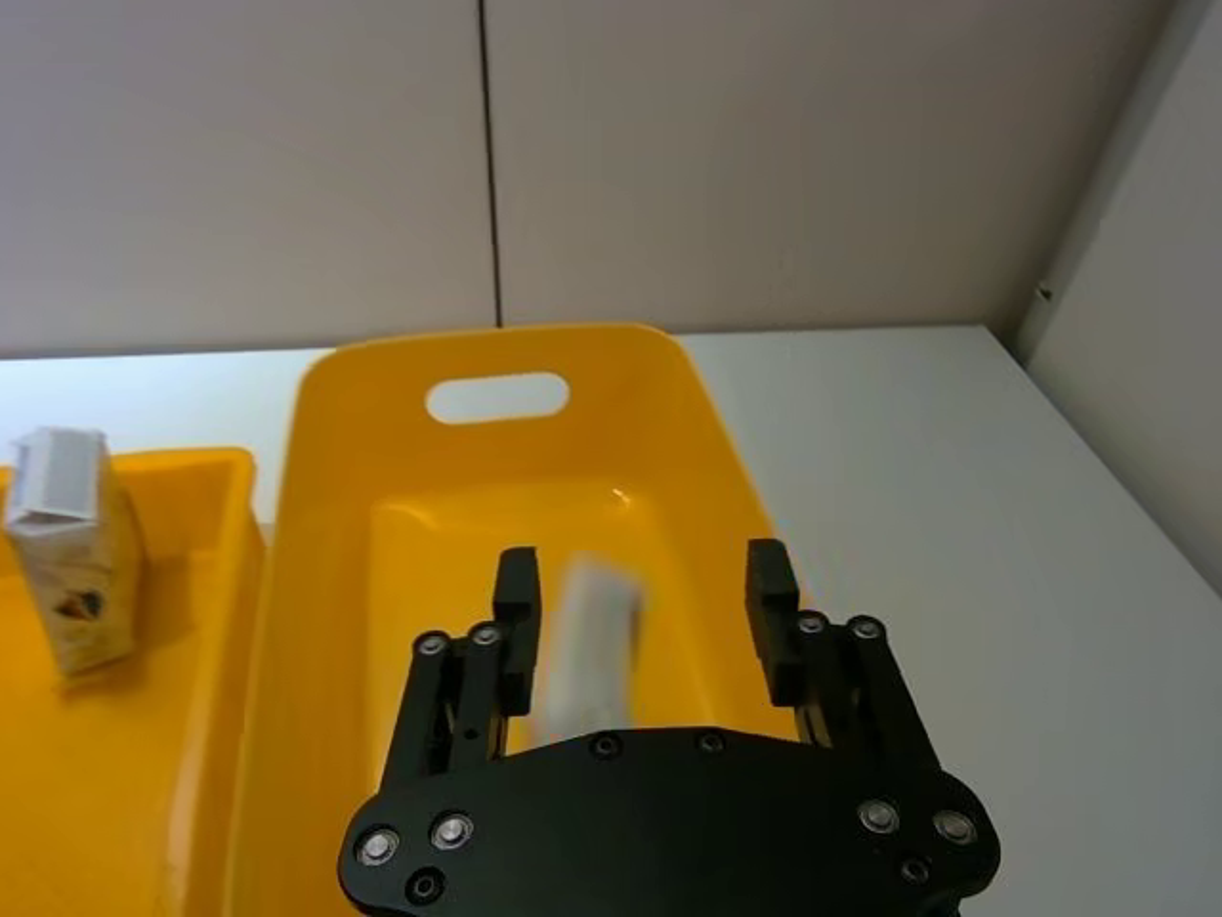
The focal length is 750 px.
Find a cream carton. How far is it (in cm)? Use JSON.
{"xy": [69, 520], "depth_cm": 31.5}
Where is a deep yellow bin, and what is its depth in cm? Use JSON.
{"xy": [121, 753], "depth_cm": 34.3}
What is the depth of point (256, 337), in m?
0.575
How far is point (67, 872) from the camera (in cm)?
30.8
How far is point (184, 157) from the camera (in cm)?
47.7
